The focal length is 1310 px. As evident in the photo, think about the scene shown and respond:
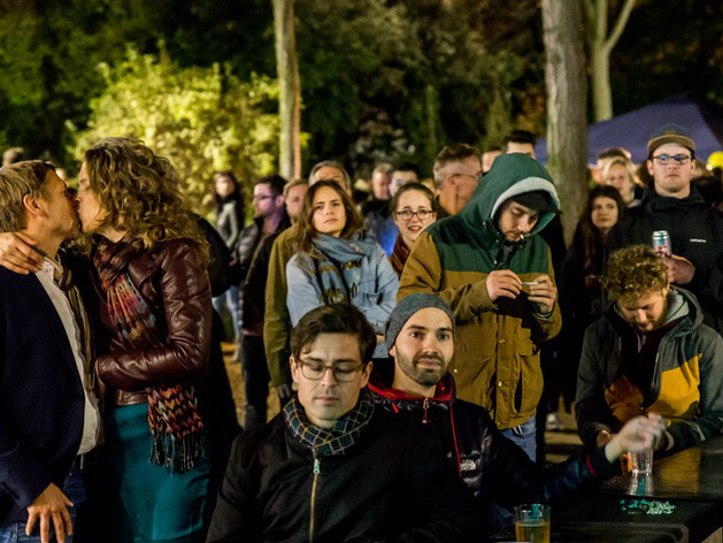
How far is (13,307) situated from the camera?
435 cm

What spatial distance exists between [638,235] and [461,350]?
5.68ft

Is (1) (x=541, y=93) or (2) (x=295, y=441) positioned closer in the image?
(2) (x=295, y=441)

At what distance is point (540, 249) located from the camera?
245 inches

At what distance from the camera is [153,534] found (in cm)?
470

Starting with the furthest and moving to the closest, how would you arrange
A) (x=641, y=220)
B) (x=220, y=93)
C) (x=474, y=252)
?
(x=220, y=93) → (x=641, y=220) → (x=474, y=252)

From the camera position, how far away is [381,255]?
7611 millimetres

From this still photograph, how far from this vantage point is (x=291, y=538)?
431cm

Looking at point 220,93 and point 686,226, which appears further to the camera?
point 220,93

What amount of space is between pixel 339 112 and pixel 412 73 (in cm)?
259

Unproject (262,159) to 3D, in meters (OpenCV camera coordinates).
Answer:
(-1.81, -2.05, 24.18)

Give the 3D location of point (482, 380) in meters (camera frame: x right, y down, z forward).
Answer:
(0.55, 0.49, 5.96)

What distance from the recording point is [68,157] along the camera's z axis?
2766cm

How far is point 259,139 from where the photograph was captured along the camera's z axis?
79.1 feet

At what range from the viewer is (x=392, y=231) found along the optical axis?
995cm

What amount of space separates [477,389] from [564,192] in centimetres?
909

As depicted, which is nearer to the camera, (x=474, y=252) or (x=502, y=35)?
(x=474, y=252)

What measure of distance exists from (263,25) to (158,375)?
22616 mm

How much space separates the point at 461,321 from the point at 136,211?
70.9 inches

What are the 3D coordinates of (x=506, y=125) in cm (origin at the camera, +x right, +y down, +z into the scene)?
(330, -331, 2983)

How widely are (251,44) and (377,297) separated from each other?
63.4 feet

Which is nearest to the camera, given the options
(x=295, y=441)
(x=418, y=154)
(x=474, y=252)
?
(x=295, y=441)

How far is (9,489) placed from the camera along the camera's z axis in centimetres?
428
